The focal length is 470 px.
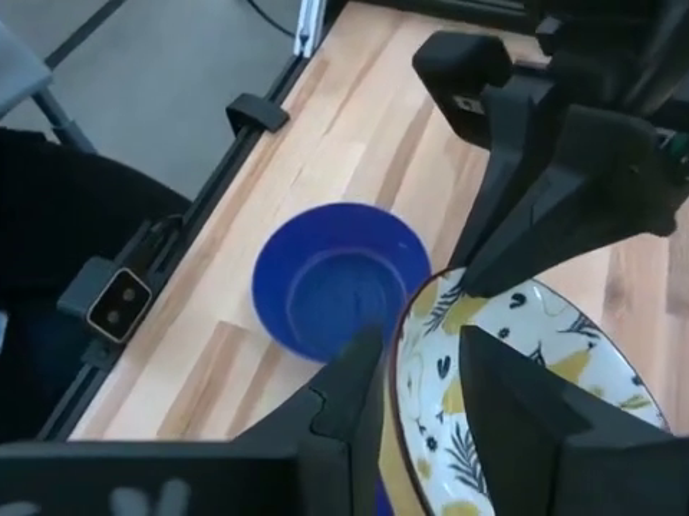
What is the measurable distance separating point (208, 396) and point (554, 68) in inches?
10.80

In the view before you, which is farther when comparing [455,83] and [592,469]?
[455,83]

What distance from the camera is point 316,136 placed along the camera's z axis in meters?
0.426

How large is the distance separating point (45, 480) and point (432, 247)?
335mm

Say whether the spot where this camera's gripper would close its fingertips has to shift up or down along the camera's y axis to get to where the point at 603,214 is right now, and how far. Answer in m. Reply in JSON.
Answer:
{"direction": "up", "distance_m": 0.035}

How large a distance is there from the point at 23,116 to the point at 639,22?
3.575 ft

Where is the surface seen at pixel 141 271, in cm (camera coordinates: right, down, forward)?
(-14.5, 1.0, 34.5)

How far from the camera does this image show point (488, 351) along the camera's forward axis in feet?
0.287

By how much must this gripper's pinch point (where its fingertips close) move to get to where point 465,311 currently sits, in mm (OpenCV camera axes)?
(27, 1, 62)

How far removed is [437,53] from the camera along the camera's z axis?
0.712 feet

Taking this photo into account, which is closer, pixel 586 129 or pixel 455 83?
pixel 586 129

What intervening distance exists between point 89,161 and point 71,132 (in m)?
0.159

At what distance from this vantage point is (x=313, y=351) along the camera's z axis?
321 mm

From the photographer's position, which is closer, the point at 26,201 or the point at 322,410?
the point at 322,410

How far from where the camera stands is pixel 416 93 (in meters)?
0.443

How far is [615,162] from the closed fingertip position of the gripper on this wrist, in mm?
97

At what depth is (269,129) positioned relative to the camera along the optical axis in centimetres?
42.9

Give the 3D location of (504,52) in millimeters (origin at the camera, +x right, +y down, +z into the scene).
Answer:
(75, -97, 213)

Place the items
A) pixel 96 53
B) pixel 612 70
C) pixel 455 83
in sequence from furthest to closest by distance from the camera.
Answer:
pixel 96 53, pixel 455 83, pixel 612 70

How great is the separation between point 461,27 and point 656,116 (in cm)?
39.3

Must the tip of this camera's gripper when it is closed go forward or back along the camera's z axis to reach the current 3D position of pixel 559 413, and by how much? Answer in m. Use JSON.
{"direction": "back", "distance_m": 0.045}

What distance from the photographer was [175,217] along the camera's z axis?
15.18 inches

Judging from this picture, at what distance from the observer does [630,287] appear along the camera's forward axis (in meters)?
0.328

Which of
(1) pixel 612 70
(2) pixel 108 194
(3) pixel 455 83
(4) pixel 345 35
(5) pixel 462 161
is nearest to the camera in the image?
(1) pixel 612 70

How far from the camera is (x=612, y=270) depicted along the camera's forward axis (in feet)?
1.103

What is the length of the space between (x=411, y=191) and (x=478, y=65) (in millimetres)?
181

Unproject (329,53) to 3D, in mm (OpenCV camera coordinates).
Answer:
(-15, -210, 480)
